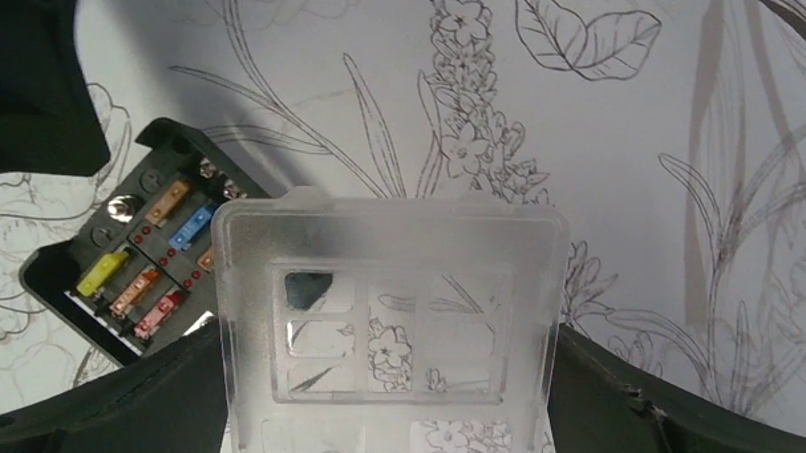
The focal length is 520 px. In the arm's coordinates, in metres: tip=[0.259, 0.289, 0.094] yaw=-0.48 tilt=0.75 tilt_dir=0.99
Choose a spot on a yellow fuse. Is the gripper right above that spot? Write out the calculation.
Yellow fuse: at (108, 263)
Going straight down, the gripper lands at: (374, 333)
Offset right in the image ≈ -0.096 m
Offset up in the image ≈ 0.015 m
Image right, in the arm's axes = (cos(yaw), sin(yaw)) = (cos(-0.48), sin(-0.48)) = (0.887, -0.462)
Image up, in the arm's axes = (-sin(yaw), cos(yaw)) = (0.462, 0.887)
Move = offset right × image right + offset up × image up = -0.096 × (0.887, -0.462) + 0.015 × (0.462, 0.887) = (-0.078, 0.058) m
New position = tip + move = (0.259, 0.289) + (-0.078, 0.058) = (0.181, 0.347) m
Distance to move = √((-0.078)² + 0.058²) = 0.097 m
Lined up (within 0.02 m)? 0.097 ≥ 0.02, so no
